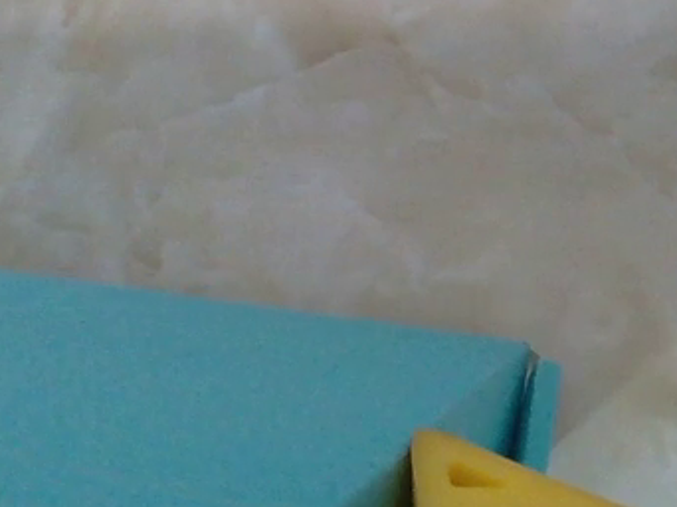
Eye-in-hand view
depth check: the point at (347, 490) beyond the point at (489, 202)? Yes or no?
no
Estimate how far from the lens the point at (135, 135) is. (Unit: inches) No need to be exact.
about 10 inches
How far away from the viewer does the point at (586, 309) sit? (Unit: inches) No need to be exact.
about 8 inches
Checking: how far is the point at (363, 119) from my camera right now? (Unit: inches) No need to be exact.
about 9 inches
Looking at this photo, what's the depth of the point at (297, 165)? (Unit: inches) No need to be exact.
about 9 inches
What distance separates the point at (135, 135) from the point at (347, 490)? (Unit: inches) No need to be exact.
about 8 inches
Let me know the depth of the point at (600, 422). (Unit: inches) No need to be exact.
about 7 inches
